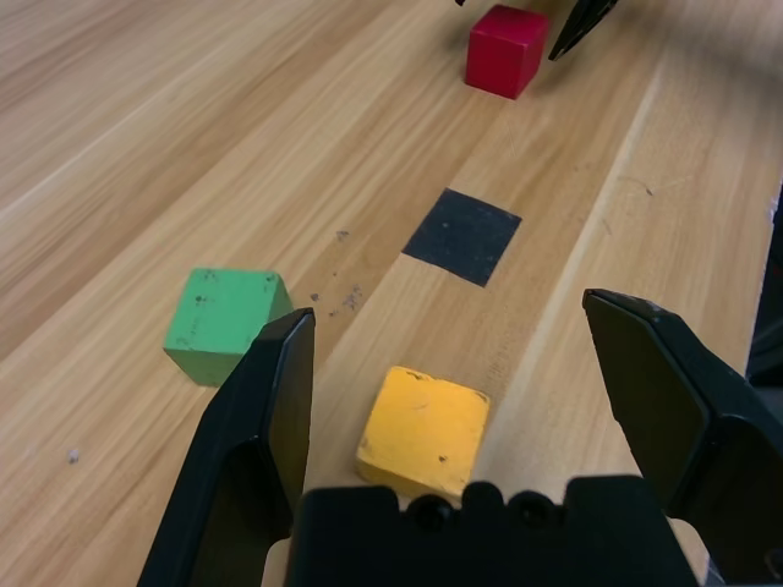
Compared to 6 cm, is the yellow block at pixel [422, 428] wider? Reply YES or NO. NO
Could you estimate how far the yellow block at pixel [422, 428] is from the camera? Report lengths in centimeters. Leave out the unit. 16.9
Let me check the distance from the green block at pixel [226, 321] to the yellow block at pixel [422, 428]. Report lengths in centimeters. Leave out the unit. 9.0
